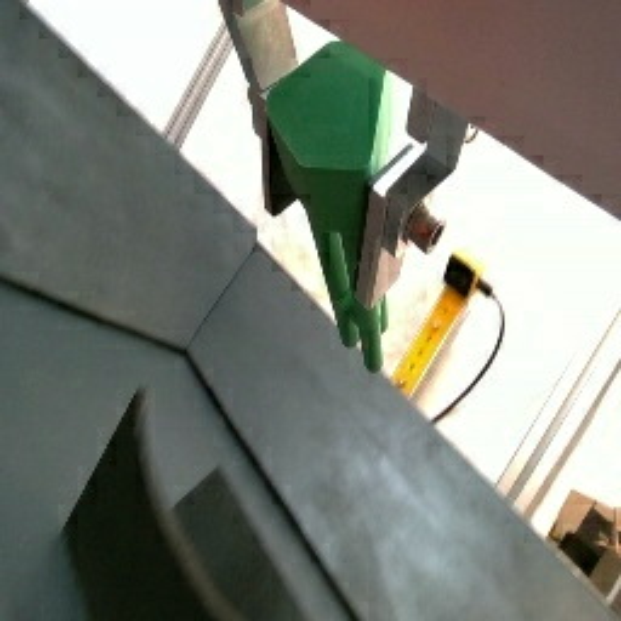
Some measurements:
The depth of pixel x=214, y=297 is 22.2 inches.
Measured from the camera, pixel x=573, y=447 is 17.9 inches away.
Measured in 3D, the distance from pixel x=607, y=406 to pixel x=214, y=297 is 20.5 inches.
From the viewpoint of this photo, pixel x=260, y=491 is 15.7 inches away.
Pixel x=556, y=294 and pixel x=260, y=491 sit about 17.9 inches from each other.
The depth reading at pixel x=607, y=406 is 17.9 inches.
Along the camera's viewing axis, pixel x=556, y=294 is 20.9 inches out.
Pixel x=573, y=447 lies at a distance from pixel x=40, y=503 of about 21.0 inches.
